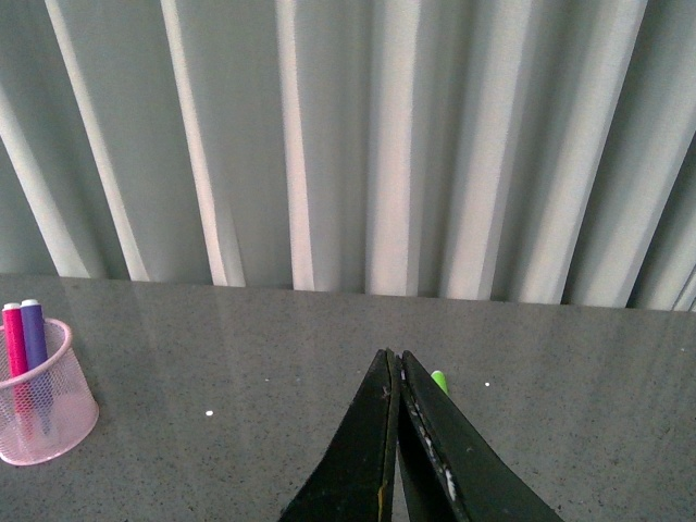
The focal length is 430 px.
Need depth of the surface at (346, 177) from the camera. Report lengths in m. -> 0.584
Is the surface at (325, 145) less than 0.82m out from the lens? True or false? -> True
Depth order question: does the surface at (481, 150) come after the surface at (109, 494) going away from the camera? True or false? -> True
